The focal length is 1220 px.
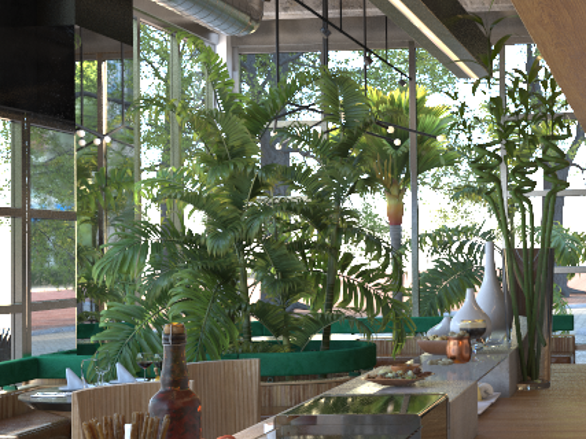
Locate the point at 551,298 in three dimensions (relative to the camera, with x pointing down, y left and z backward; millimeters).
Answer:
(292, -936, -4392)

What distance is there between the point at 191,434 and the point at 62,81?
7.89 m

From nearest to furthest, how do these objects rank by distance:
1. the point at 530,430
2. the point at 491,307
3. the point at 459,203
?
the point at 530,430, the point at 491,307, the point at 459,203

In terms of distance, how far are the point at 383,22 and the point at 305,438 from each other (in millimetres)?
10902

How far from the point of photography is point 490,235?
42.0 ft

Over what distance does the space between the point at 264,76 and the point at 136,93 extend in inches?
92.6

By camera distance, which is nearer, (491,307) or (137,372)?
(491,307)

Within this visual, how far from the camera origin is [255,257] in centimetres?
966

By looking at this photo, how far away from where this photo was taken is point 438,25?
4.00 m

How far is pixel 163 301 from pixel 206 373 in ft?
13.9

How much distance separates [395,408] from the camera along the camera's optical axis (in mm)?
2749

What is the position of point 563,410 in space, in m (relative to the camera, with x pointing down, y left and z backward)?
(0.61, -0.85, -3.80)

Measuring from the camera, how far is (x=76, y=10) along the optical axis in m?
9.50

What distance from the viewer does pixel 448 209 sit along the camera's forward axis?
42.4 ft

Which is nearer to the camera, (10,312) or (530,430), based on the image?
(530,430)

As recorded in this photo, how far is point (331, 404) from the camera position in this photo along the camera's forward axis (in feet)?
9.43

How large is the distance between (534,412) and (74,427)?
61.4 inches

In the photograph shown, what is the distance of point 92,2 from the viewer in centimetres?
976

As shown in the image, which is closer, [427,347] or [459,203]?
[427,347]

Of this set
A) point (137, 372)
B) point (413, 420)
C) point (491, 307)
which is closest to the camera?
point (413, 420)

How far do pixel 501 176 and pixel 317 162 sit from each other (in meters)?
2.01

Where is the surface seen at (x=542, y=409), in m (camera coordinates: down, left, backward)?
(0.61, -0.79, -3.86)

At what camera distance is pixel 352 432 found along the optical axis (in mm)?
2553
